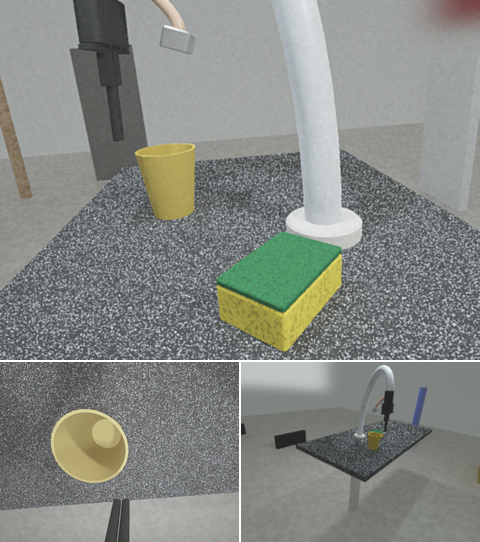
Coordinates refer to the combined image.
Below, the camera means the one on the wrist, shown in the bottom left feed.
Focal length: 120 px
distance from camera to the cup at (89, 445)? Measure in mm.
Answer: 212
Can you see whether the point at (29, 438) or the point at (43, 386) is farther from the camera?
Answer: point at (29, 438)
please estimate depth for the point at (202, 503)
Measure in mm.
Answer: 1102
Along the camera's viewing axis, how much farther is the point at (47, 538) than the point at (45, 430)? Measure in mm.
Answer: 1206
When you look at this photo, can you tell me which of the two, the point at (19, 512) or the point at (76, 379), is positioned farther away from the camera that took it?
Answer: point at (19, 512)
